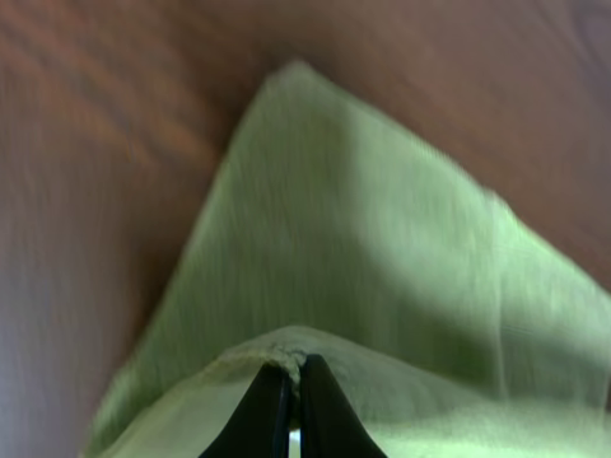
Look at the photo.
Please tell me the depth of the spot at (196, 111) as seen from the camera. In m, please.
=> Looks like 0.171 meters.
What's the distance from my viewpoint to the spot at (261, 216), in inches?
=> Roughly 7.0 inches from the viewpoint.
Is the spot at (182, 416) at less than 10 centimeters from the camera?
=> No.
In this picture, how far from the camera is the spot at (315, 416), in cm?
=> Approximately 6.5 centimeters.
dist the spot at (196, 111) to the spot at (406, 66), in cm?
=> Roughly 12.3 centimeters in a straight line.
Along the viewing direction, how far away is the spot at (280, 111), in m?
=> It's about 0.189 meters away.
